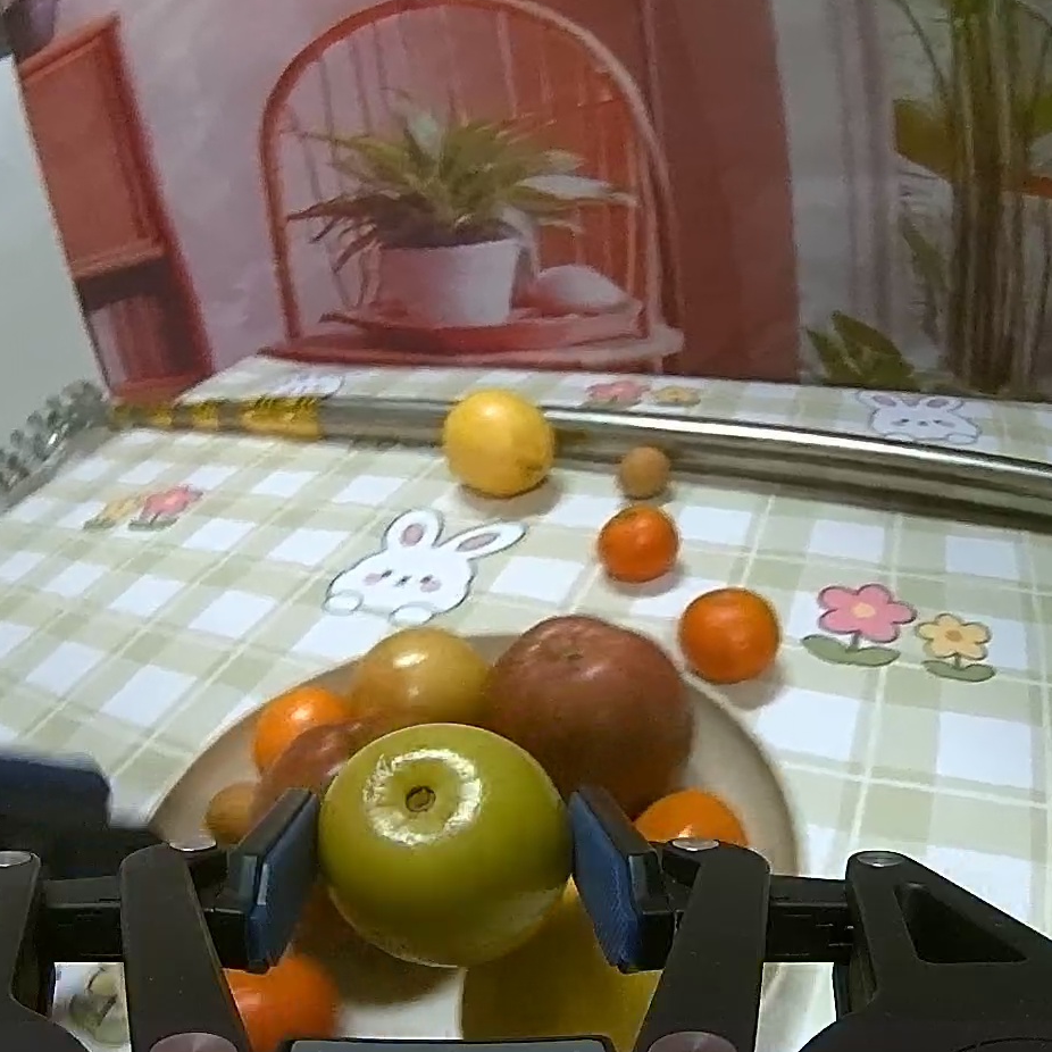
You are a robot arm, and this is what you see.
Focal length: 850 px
Question: Of the two, the green apple located at (442, 825) and the long metal rod, which one is farther back?
Answer: The long metal rod

Question: To pick up the green apple located at (442, 825), how wide is it across?
Answer: 4.1 cm

